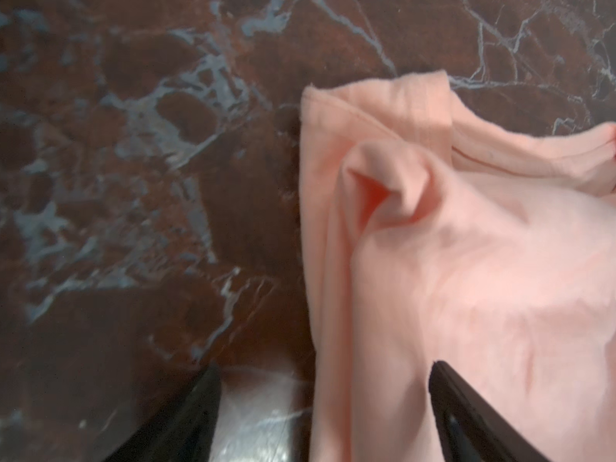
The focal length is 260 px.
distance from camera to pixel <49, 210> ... 8.8 centimetres
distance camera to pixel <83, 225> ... 9.0 centimetres
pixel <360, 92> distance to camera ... 11.8 centimetres
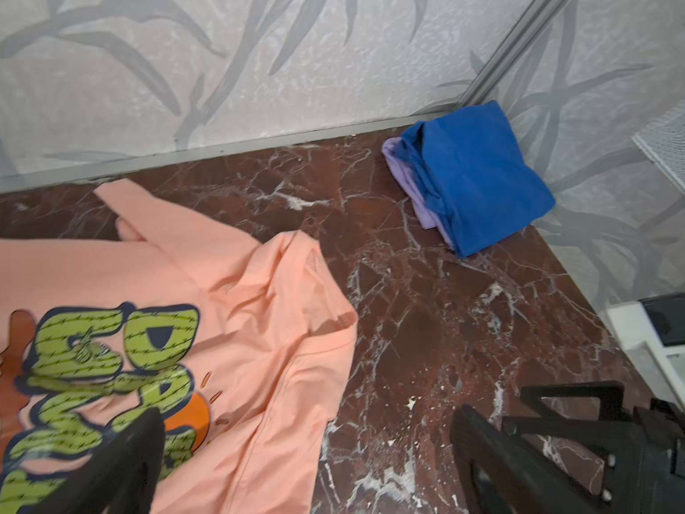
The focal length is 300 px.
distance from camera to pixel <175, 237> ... 35.5 centimetres
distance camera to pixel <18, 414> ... 22.9 centimetres
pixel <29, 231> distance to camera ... 30.0 centimetres
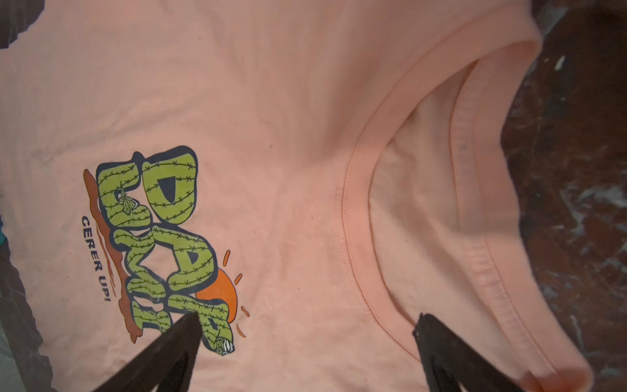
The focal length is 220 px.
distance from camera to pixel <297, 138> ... 15.7 centimetres
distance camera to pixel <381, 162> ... 14.0 centimetres
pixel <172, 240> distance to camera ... 22.2 centimetres
